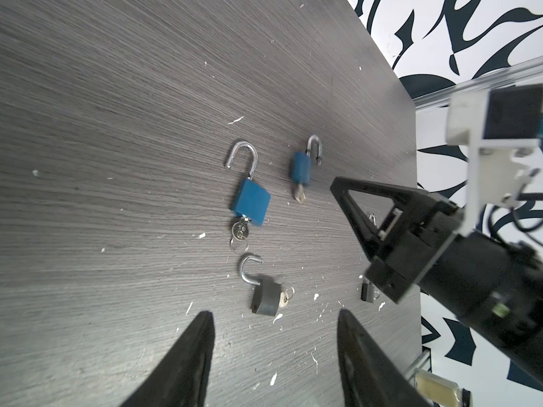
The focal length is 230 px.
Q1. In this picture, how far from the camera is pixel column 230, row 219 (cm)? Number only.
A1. 23.1

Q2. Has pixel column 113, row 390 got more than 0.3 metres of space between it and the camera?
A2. no

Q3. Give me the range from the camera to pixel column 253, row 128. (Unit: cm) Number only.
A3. 25.7

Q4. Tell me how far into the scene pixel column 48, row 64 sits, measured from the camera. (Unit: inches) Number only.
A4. 5.6

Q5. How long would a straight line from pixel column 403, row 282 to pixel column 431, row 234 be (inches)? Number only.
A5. 1.4

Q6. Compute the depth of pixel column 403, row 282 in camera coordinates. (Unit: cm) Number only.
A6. 15.3

